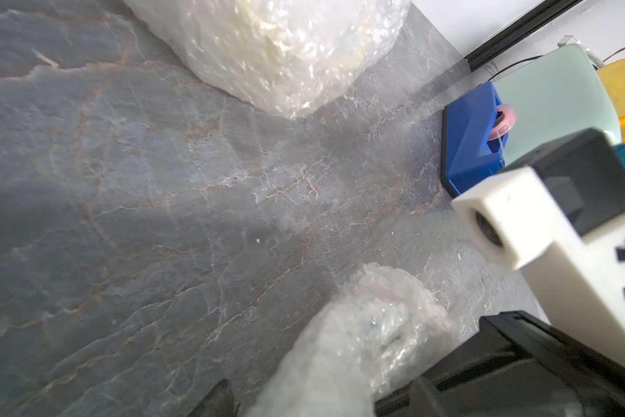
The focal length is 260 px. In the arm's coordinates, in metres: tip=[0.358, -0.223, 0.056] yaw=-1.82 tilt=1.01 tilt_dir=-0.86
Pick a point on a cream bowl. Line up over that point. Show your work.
Cream bowl: at (270, 53)
Spot straight below the gripper: (255, 369)
Error right in the image ≈ -0.037 m, ignoring height (the point only appears right of the landing spot because of the viewpoint)
Error up in the image ≈ 0.106 m
Image right, in the arm's axes = (cos(yaw), sin(yaw)) = (cos(-1.82), sin(-1.82)) = (-0.247, -0.969)
Image up, in the arm's axes = (-sin(yaw), cos(yaw)) = (0.969, -0.247)
Move = error right × image right + error up × image up = -0.037 × (-0.247, -0.969) + 0.106 × (0.969, -0.247) = (0.112, 0.010) m
Target = tip + move = (0.358, -0.223) + (0.112, 0.010) = (0.470, -0.213) m
Length of the move = √(0.112² + 0.010²) = 0.112 m
Lined up already (within 0.02 m)? 0.112 ≥ 0.02, so no
